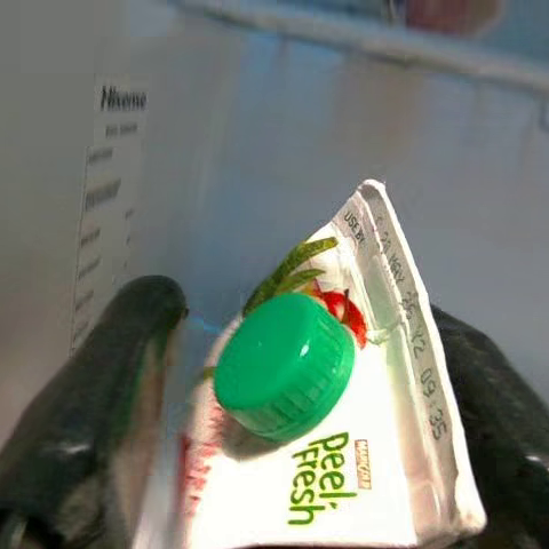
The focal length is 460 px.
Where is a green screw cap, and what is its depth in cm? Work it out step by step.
Location: (284, 365)
Opposite edges: (239, 421), (331, 314)
Size in pixels = sqrt((331 - 239)^2 + (421 - 314)^2) = 141 px
Physical size ≈ 2.4 cm
Distance from the camera = focal length * physical size / size in pixels = 460 * 2.4 / 141 = 7.8 cm
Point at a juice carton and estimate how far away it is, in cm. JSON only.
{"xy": [355, 468], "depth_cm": 6.9}
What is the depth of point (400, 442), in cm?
6.7
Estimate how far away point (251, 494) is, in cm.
7.6
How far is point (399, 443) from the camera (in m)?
0.067
